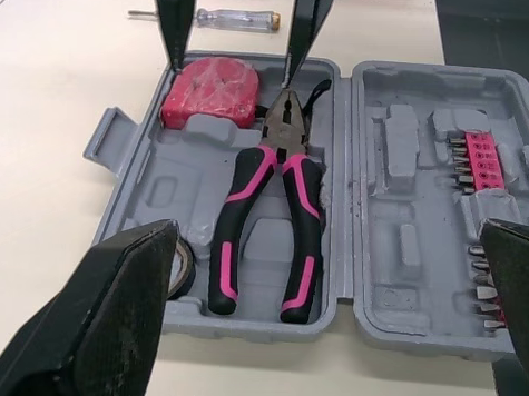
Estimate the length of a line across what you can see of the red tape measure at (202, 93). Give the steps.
Actual size ~ 5.9 cm
Edges: (168, 93), (258, 93)
Size in pixels = 258 - 168 = 90 px
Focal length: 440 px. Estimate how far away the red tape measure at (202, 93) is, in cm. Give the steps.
Depth = focal length * actual size / size in pixels = 440 * 5.9 / 90 = 28.8 cm
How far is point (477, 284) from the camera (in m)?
0.218
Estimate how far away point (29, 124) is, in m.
0.289
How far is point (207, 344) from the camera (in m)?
0.202
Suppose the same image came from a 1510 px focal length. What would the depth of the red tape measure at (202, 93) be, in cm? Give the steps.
Depth = focal length * actual size / size in pixels = 1510 * 5.9 / 90 = 99.0 cm
